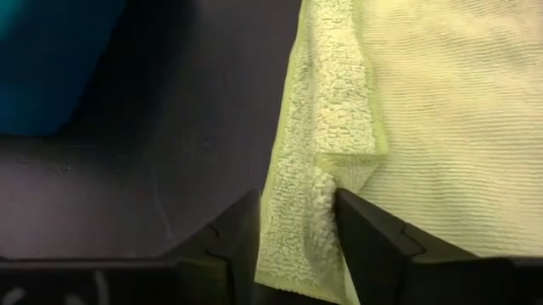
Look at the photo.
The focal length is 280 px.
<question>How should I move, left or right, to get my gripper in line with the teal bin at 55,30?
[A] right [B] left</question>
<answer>[B] left</answer>
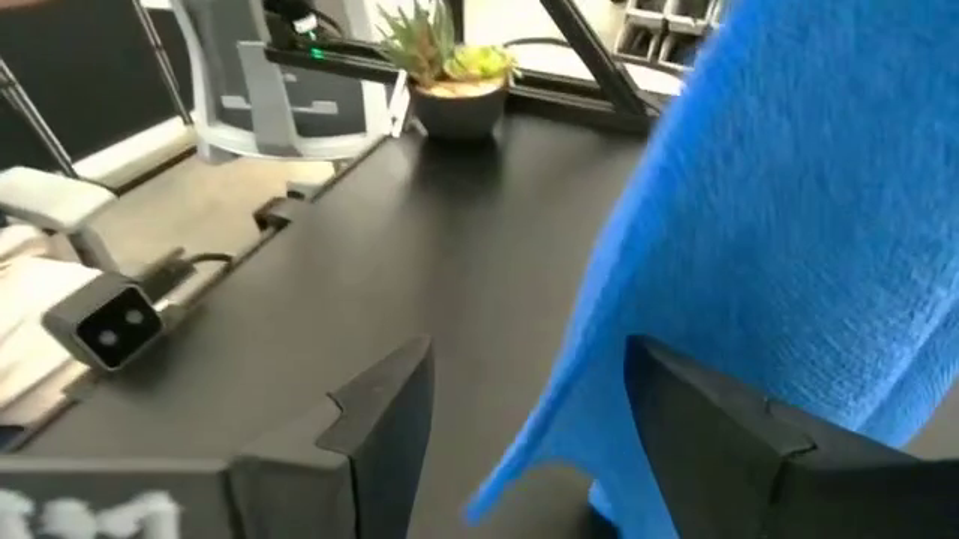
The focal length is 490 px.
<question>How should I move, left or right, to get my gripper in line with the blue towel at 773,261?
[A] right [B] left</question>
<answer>[A] right</answer>
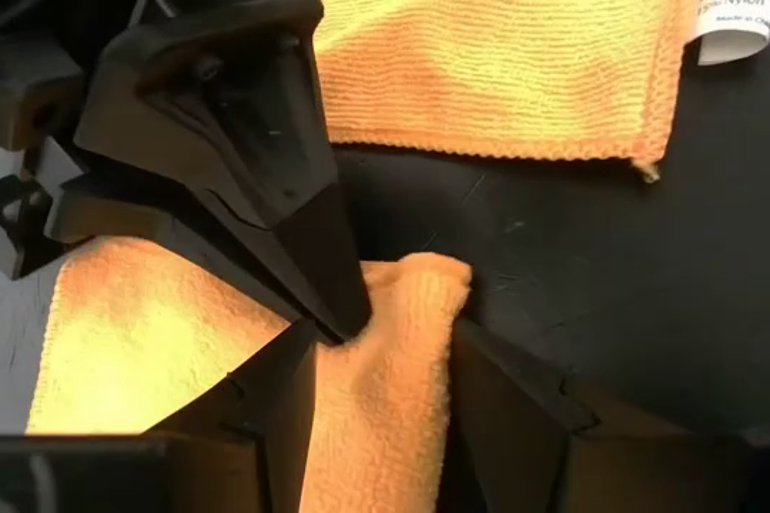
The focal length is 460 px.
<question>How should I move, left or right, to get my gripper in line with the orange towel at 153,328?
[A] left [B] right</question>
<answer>[A] left</answer>
